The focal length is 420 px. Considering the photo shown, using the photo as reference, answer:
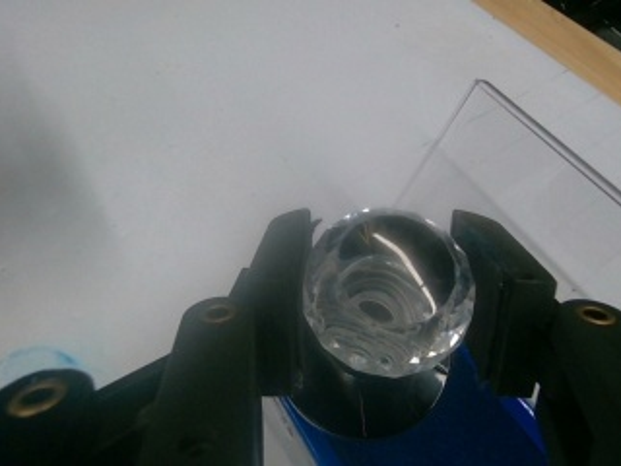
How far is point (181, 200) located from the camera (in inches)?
9.22

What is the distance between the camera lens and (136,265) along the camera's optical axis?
213mm

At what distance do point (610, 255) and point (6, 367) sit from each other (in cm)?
29.7

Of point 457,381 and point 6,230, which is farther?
point 6,230

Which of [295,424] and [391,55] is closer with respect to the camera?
[295,424]

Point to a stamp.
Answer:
[387,292]

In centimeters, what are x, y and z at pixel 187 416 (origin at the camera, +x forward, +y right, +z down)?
(5.2, -1.5, 2.2)

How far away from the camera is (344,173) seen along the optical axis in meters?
0.25

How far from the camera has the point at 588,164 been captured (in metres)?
0.26

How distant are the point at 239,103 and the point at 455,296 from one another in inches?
9.04

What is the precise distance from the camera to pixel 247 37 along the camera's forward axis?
0.31 meters

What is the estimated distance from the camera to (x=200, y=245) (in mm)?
220

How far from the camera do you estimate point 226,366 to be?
6.1cm

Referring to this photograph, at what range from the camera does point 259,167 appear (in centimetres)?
24.7

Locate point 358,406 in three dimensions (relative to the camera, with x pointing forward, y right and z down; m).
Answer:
(0.095, 0.011, 0.039)

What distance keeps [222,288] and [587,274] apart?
0.19 m

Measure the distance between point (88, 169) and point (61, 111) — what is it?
53mm
